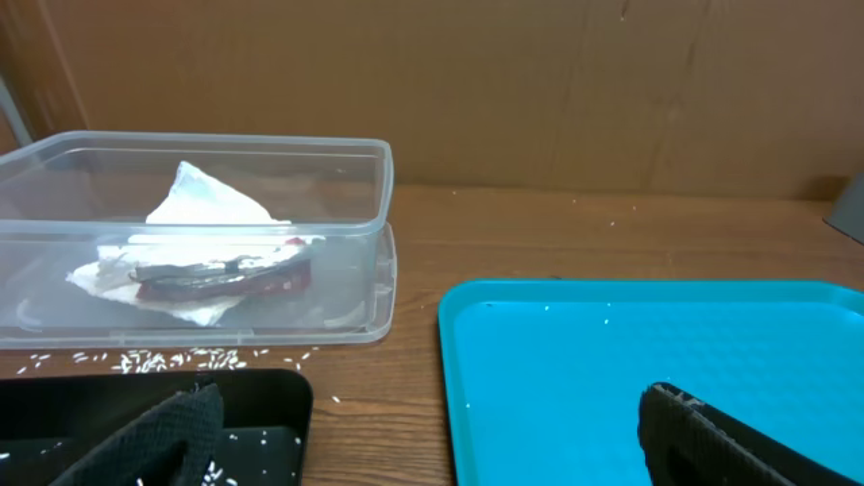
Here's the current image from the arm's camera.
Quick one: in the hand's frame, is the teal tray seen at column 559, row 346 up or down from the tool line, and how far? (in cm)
15.5 centimeters down
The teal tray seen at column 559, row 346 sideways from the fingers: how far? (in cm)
10.0 centimeters right
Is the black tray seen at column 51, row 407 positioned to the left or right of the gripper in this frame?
left
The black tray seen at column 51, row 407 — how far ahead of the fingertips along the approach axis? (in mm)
112 millimeters
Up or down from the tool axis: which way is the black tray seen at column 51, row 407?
down
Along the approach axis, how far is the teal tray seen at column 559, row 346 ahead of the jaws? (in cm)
20.9 centimeters
